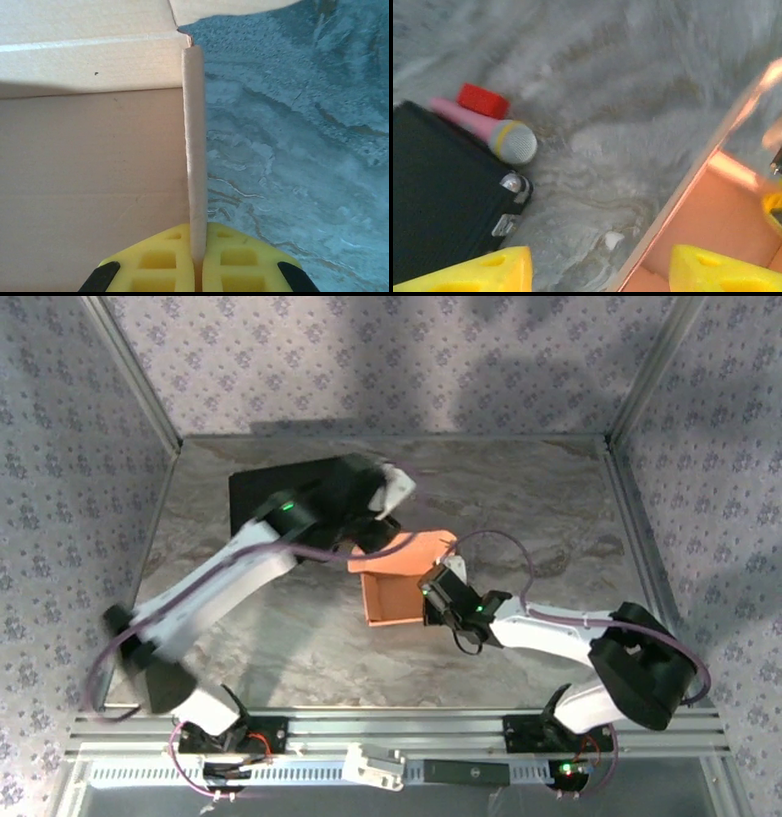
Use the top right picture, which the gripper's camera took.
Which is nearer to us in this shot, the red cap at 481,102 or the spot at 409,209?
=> the spot at 409,209
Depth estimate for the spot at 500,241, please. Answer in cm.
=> approximately 36 centimetres
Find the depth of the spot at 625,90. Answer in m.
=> approximately 0.39 metres
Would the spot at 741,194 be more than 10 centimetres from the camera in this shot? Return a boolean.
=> true
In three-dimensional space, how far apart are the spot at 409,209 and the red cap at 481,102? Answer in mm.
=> approximately 149 millimetres
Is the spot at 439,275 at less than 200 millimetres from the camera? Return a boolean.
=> true
